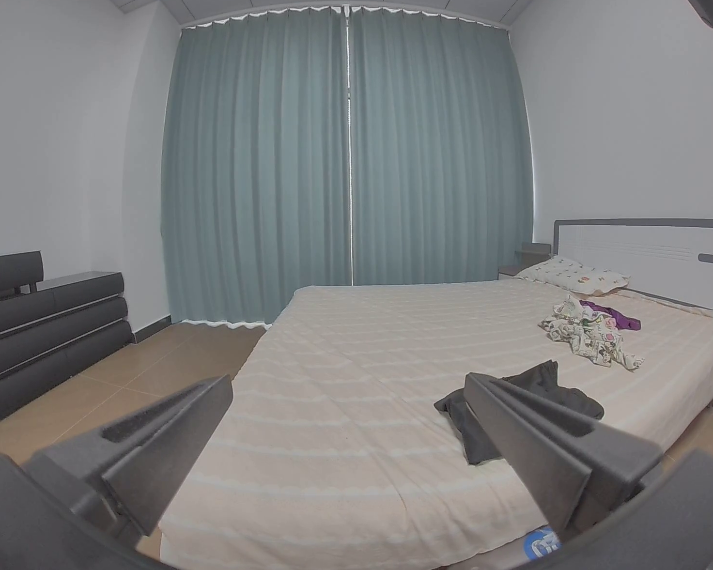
Q: Which is farther away in this picture, the spot at column 457, row 278 or the spot at column 372, row 289?
A: the spot at column 457, row 278
Q: I need to know: is the spot at column 441, row 361 nearer the camera than the spot at column 424, row 252 is?
A: yes
Q: Is the spot at column 367, row 292 nearer to the camera than the spot at column 356, row 253, or the other way round?
A: the spot at column 367, row 292
Q: Find the depth of the spot at column 438, row 190.
A: 1.89 m
Q: The spot at column 372, row 289 is how far from the spot at column 356, row 253?
A: 0.47 m
